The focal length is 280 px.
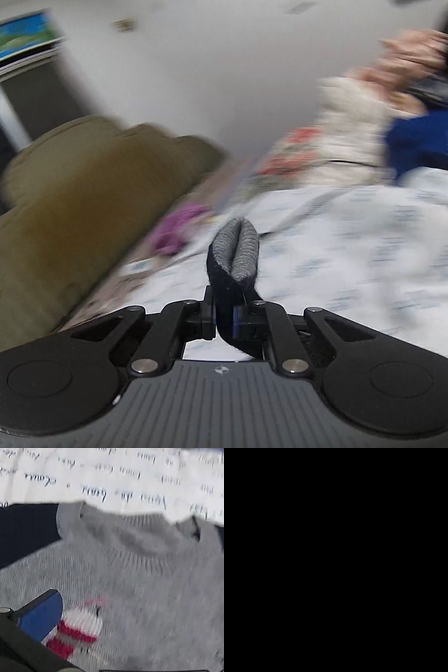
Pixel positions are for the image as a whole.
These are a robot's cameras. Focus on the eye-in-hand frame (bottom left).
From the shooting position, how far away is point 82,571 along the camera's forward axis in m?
0.27

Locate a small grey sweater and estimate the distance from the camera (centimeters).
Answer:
[157, 586], 27.1 centimeters

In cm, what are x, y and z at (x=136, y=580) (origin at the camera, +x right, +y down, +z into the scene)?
(2.4, 2.0, 27.3)

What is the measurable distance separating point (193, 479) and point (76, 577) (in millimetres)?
304

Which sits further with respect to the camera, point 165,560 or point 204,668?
point 165,560

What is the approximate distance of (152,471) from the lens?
1.460 feet

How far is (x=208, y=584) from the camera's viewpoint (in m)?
0.28

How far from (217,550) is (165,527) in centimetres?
6.9

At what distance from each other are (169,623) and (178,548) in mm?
102

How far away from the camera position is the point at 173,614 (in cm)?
24.9

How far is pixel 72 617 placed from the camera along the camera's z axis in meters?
0.23

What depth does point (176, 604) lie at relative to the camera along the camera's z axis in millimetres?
258

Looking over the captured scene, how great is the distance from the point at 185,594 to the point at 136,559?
63 millimetres

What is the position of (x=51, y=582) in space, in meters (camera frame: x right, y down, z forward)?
(-0.055, 0.021, 0.250)

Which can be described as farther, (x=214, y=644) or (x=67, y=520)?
(x=67, y=520)

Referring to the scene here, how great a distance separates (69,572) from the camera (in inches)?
10.31

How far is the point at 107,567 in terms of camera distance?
10.90 inches

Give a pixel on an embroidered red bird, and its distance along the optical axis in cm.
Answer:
(78, 628), 22.3 cm

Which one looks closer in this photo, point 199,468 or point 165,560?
point 165,560
